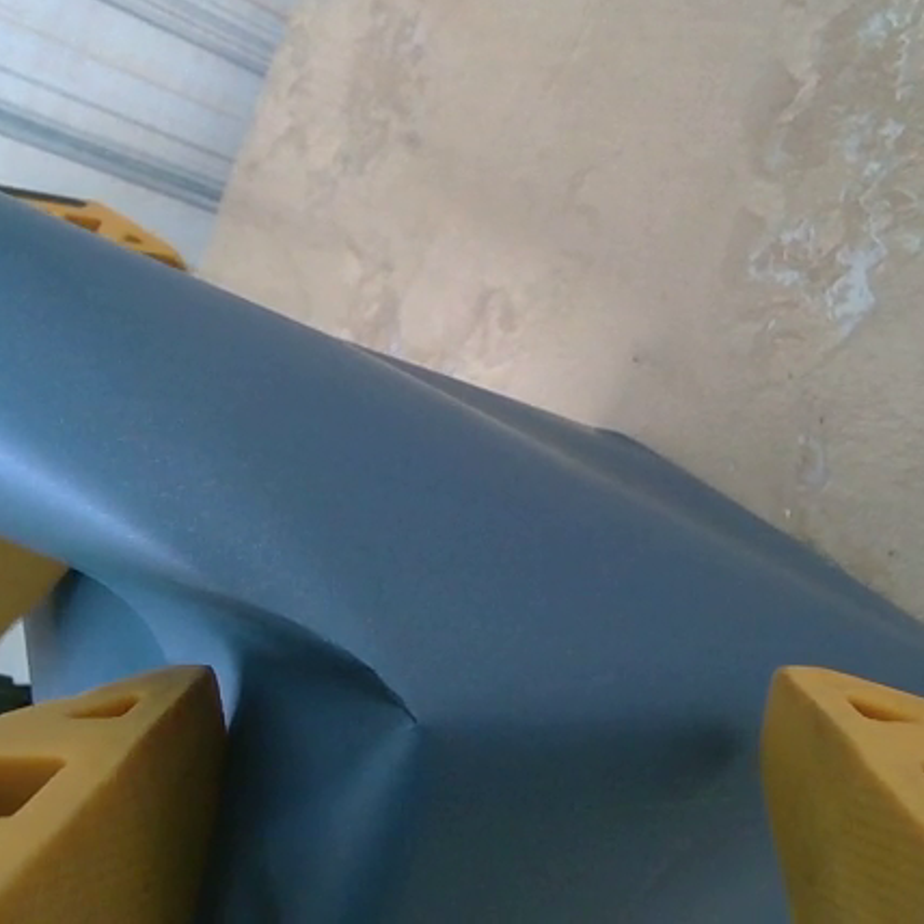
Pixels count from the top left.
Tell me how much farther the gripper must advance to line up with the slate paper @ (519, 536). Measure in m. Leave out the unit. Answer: 0.011
